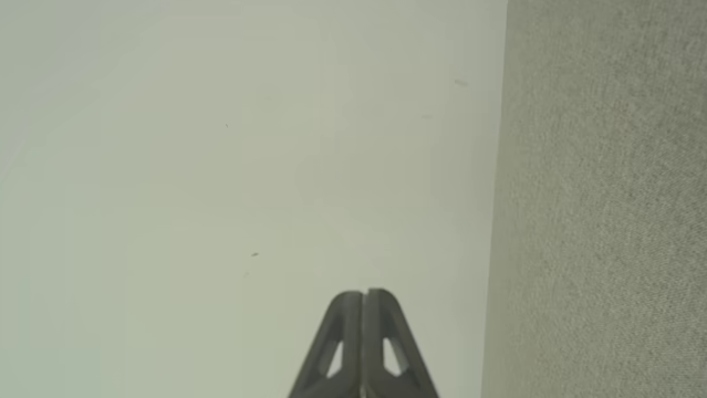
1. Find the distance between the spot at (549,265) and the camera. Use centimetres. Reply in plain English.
That's 30 centimeters.
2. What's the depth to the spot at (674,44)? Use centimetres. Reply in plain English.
I'd say 18 centimeters.
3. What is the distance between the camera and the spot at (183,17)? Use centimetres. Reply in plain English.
It's roughly 48 centimeters from the lens.
